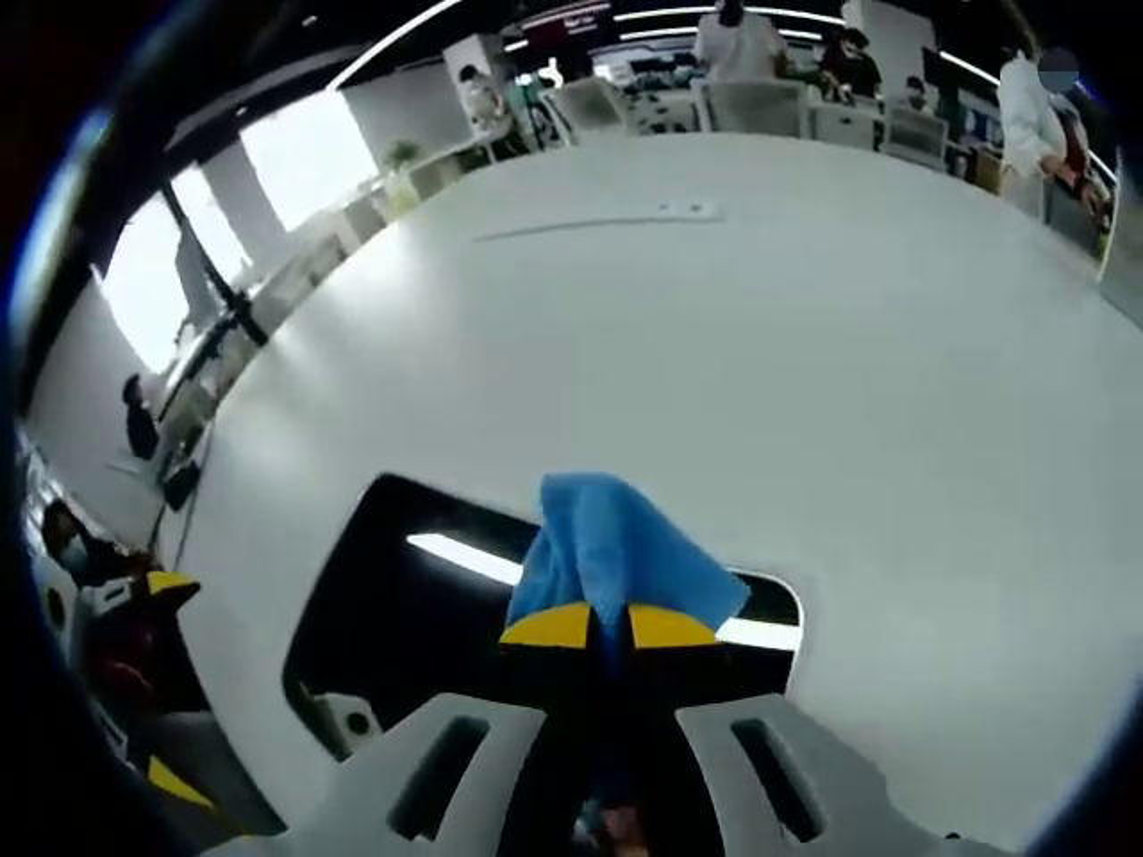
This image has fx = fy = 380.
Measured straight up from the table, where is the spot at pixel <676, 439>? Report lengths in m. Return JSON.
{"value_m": 0.000}
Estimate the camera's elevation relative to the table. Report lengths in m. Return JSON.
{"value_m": 0.147}
